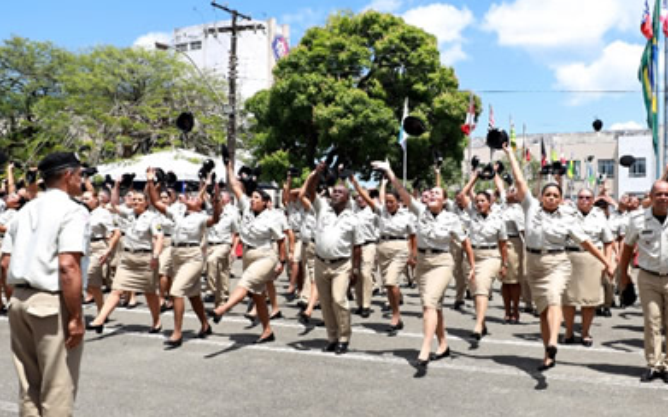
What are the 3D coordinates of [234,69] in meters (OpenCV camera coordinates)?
(-4.35, -6.32, 32.93)

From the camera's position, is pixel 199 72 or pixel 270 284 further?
pixel 199 72

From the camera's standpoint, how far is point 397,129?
34.1 metres

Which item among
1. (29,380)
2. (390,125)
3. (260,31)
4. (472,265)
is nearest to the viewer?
(29,380)

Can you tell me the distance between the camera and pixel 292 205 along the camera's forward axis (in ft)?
38.2

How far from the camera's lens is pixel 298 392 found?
21.3 ft

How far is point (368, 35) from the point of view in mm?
35628

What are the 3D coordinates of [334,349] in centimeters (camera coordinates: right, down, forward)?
(3, 164, 829)

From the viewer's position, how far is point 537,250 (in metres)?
7.45

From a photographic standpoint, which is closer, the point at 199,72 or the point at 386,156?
the point at 386,156

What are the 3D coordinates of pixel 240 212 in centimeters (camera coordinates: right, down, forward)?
(-120, 5, 962)

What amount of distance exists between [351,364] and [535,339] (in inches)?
109

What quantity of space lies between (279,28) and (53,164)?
75.9 meters

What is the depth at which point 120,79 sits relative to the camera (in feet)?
141

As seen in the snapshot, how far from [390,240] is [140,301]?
17.6ft

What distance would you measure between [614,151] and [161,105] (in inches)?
1684

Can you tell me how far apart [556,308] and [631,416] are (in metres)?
1.84

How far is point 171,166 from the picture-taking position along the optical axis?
2579 centimetres

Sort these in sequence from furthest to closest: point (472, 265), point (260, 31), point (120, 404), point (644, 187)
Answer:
point (260, 31)
point (644, 187)
point (472, 265)
point (120, 404)

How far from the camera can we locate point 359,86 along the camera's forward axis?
117 ft

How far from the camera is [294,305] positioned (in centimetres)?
1270

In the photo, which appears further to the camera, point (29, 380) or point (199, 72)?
point (199, 72)

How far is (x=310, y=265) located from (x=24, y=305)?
247 inches
